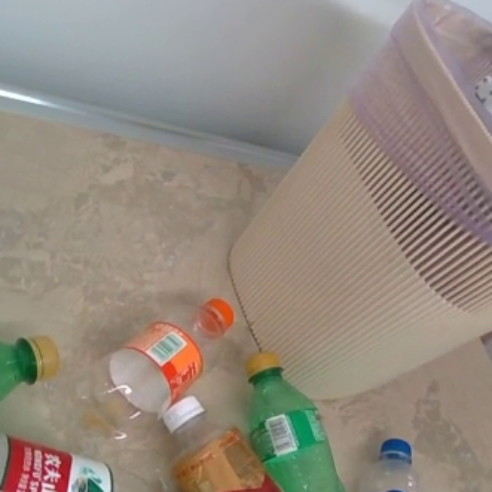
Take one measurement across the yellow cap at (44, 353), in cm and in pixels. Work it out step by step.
True span ≈ 2.8 cm
Opposite edges: (40, 337), (50, 377)
Span in the image = √((50 − 40)² + (377 − 337)²) = 41 px
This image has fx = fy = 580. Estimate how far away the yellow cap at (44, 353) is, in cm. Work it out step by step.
Depth = focal length × true span / span in the image = 580 × 2.8 / 41 = 39.6 cm
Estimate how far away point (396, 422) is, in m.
0.639
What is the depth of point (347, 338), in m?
0.494
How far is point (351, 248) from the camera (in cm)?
46.4
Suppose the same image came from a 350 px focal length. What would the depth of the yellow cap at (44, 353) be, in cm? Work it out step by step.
Depth = focal length × true span / span in the image = 350 × 2.8 / 41 = 23.9 cm
